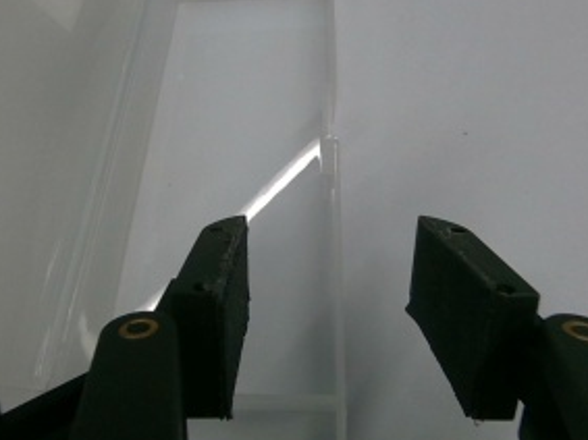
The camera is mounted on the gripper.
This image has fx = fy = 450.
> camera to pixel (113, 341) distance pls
Around 6.6 centimetres.
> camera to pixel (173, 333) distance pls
Around 6.9 centimetres.
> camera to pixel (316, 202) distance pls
Around 15.7 centimetres.
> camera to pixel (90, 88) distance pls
Around 19.3 centimetres.
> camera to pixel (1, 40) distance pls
Around 21.4 centimetres.
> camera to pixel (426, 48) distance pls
Around 18.5 centimetres.
